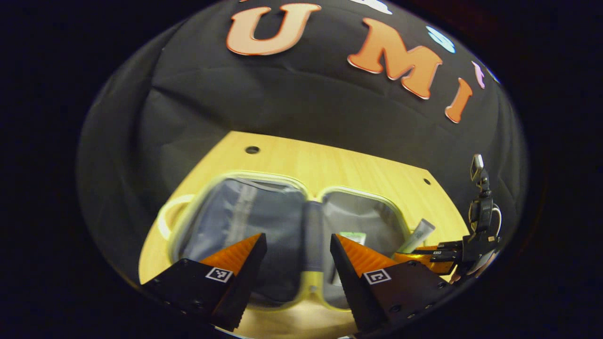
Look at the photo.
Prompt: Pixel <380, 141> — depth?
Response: 62.7 cm

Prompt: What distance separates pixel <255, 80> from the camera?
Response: 42.3 cm

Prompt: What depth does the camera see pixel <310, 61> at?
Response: 36.5 cm

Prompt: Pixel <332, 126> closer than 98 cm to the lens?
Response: Yes

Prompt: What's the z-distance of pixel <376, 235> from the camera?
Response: 31.7 cm

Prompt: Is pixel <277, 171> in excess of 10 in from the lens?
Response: Yes

